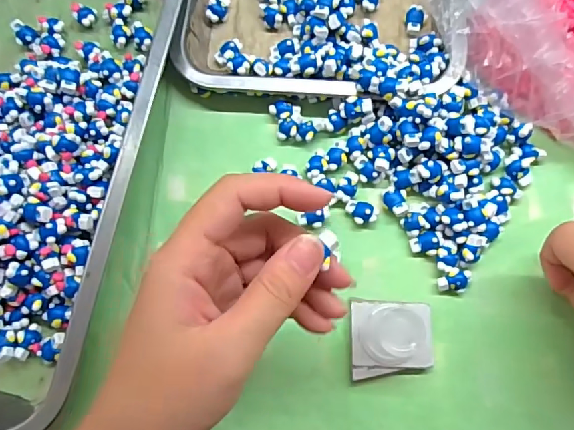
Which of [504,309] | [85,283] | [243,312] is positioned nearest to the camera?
[243,312]

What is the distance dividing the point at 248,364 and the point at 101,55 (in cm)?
26.5

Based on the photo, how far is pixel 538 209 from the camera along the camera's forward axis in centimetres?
31.2

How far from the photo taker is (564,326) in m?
0.291

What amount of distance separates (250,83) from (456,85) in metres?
0.143

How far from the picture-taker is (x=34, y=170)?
300mm

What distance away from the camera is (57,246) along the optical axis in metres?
0.287

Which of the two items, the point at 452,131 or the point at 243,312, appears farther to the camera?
the point at 452,131

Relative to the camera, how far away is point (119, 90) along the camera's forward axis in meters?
0.329

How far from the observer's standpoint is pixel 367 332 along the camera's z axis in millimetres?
287

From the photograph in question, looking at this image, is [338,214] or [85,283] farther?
[338,214]

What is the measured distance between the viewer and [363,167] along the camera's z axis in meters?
0.314

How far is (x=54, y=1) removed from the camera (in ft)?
1.189

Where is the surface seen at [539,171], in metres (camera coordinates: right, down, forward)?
(0.176, -0.030, 0.318)

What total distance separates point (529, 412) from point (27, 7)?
0.457 meters

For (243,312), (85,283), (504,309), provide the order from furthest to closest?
(504,309) → (85,283) → (243,312)

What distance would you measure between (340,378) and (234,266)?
12.7cm

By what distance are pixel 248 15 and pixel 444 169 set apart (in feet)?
0.622

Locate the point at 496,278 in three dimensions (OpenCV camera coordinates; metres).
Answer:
(0.138, 0.041, 0.300)

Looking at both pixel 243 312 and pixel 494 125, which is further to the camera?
pixel 494 125

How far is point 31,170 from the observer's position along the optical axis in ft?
0.979

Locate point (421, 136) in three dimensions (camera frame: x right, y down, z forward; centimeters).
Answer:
(8.7, -5.1, 29.7)

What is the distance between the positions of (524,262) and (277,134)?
7.45 inches
